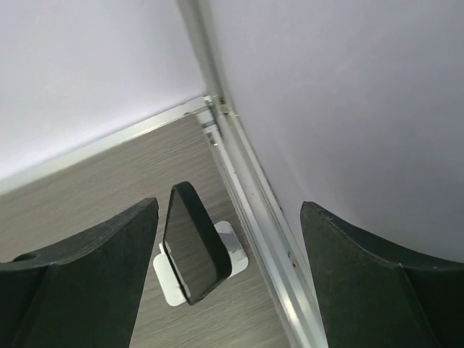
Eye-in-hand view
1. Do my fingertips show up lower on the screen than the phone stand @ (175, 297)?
No.
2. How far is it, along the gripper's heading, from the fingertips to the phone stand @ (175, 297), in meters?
About 0.021 m.
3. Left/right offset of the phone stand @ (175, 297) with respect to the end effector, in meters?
0.067 m left, roughly.
